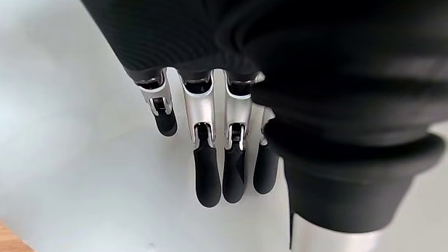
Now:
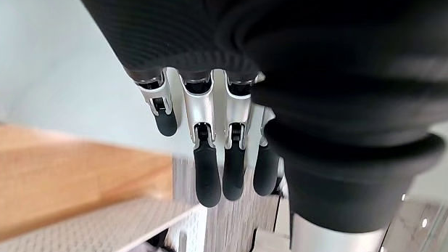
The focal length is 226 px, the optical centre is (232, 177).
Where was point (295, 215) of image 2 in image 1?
on the gripper
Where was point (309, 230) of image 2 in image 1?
on the gripper
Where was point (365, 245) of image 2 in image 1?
on the gripper
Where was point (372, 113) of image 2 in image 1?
on the gripper
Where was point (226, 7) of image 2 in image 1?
on the gripper
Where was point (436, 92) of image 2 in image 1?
on the gripper
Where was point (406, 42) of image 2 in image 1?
on the gripper
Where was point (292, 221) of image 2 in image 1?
on the gripper
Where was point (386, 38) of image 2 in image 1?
on the gripper
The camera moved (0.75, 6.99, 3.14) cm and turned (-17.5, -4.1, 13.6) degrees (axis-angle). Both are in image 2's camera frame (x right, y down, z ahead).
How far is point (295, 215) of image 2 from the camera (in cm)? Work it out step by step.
Match in image 1: it moves with the camera, so can't triangulate
Depth ~ 7.0 cm
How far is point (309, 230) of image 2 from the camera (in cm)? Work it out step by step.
Match in image 1: it moves with the camera, so can't triangulate
Depth ~ 6.7 cm
